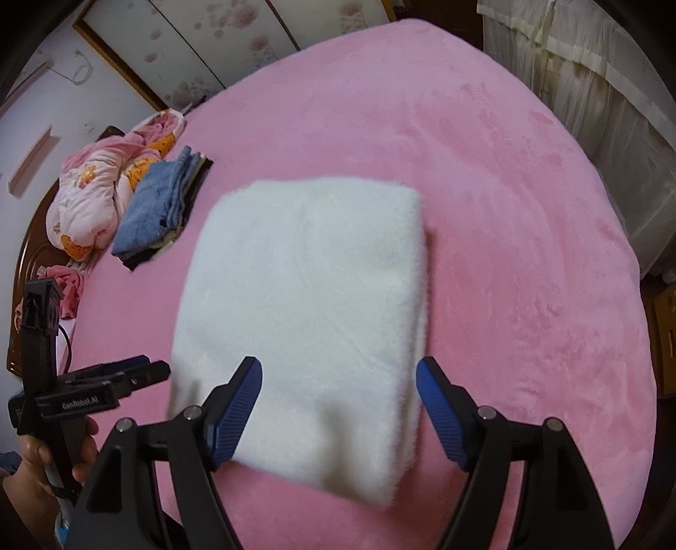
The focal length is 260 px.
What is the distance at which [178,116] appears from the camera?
97.1 cm

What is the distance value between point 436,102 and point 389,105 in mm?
83

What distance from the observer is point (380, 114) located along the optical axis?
35.6 cm

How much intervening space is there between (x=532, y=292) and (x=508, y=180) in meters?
0.131

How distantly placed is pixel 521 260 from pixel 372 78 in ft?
1.679

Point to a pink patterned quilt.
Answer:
(97, 191)

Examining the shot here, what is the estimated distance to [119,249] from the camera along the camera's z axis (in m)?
0.471

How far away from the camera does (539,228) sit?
0.188 meters

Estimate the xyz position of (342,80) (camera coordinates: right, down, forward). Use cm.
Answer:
(0.9, -50.9, 47.9)

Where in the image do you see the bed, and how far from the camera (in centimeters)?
(507,212), 20.7 centimeters

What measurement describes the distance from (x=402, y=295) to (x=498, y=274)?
0.294 ft

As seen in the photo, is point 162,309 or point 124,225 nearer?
point 162,309

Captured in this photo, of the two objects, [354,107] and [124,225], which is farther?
[124,225]

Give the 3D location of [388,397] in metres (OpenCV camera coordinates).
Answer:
(0.040, 0.085, 0.194)

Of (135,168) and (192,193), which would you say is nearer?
(192,193)

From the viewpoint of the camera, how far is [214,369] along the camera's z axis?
0.246m

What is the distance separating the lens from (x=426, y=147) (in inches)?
11.22

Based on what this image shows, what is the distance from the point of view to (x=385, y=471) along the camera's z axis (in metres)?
0.166

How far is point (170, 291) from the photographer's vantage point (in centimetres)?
39.9
